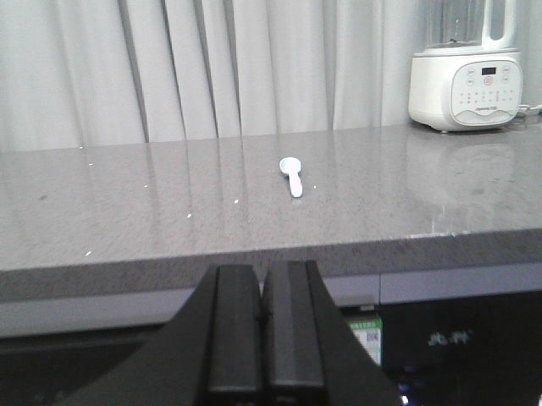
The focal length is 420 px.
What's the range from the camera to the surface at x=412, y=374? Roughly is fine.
53 centimetres
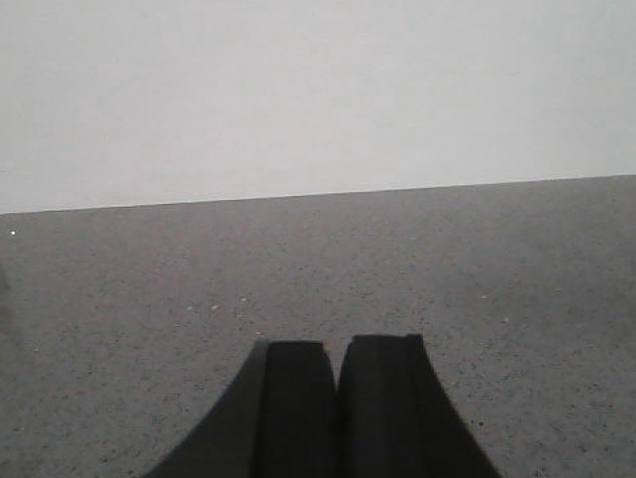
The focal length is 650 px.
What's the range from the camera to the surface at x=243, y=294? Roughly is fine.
47 centimetres
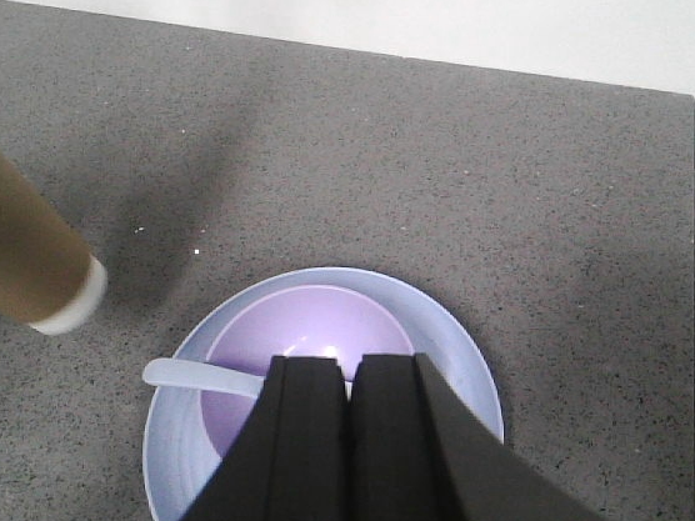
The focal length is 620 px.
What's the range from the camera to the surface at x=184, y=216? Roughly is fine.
53 centimetres
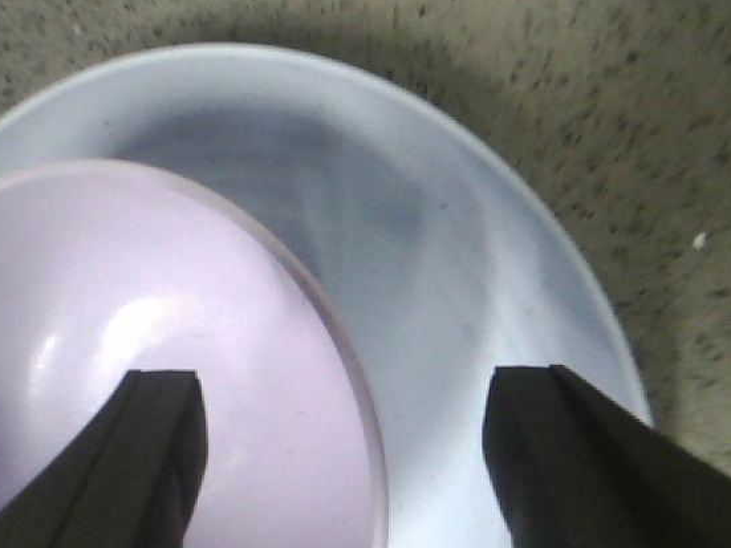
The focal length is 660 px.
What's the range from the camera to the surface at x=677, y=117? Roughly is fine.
17 centimetres
